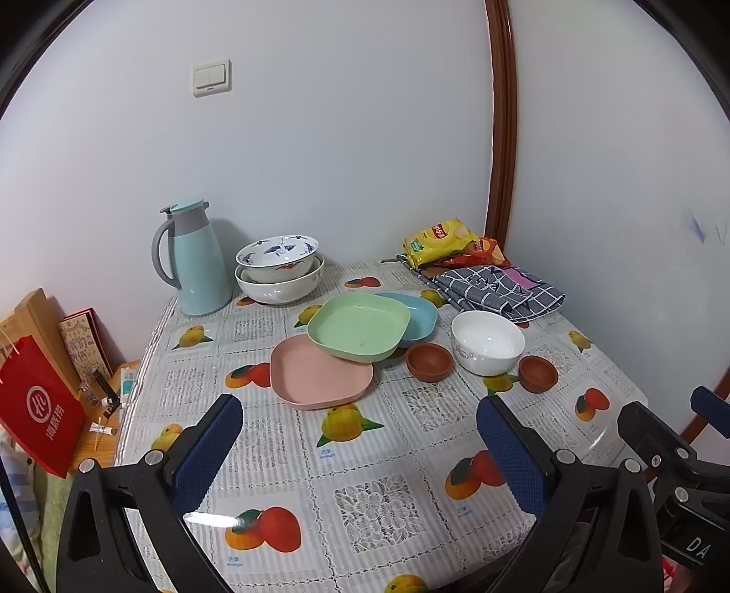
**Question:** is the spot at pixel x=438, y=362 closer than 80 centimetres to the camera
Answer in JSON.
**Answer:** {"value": true}

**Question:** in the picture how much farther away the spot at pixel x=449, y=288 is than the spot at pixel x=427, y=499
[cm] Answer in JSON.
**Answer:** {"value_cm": 31.3}

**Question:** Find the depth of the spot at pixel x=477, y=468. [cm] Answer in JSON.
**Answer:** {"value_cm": 27.7}

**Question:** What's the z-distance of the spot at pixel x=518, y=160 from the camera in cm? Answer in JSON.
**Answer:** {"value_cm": 66.1}

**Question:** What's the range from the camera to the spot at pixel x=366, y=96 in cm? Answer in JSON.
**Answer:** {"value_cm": 53.2}

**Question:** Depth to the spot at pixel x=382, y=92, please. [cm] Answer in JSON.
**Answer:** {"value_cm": 53.5}

